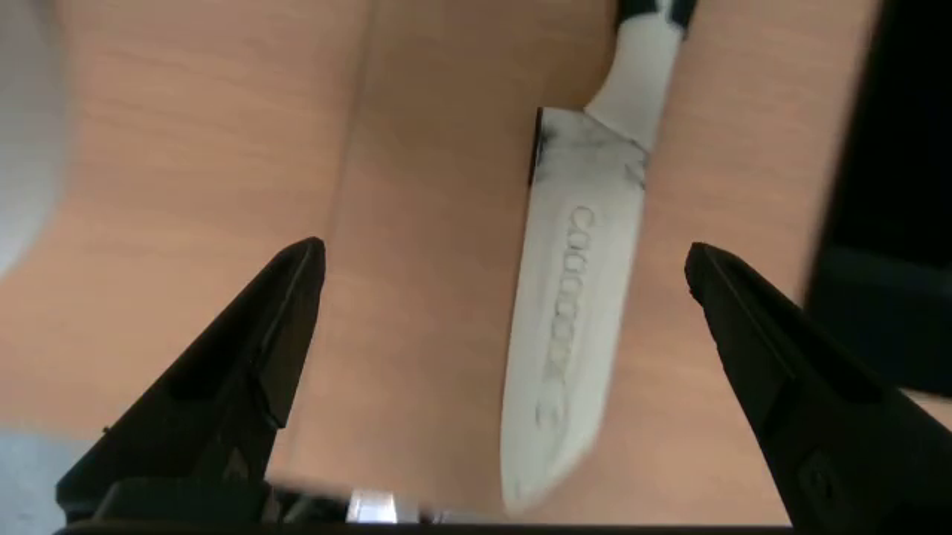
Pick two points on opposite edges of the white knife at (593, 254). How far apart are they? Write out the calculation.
Physical size ≈ 4.5 cm
Edges: (524, 239), (633, 263)
Size in pixels = sqrt((633 - 524)^2 + (263 - 239)^2) = 112 px
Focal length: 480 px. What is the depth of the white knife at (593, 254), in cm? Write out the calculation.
Distance from the camera = focal length * physical size / size in pixels = 480 * 4.5 / 112 = 19.3 cm
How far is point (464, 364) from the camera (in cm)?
20.4
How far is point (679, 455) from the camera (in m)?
0.206
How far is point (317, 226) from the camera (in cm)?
20.1
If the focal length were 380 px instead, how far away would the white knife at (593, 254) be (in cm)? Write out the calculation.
Distance from the camera = focal length * physical size / size in pixels = 380 * 4.5 / 112 = 15.3 cm
